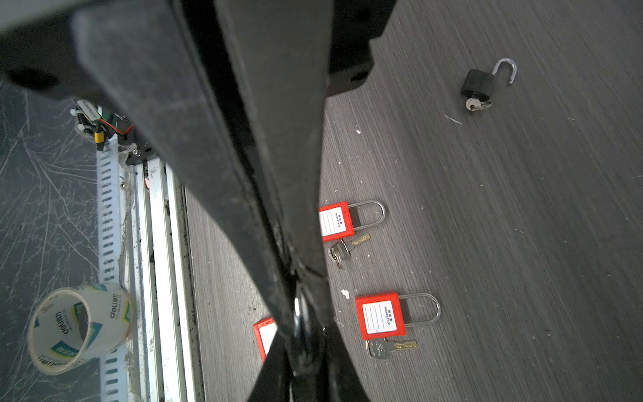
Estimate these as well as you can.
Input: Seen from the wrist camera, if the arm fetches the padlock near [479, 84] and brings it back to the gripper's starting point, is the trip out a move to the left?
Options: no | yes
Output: no
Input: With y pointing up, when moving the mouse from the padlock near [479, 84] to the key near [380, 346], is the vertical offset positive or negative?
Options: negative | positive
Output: negative
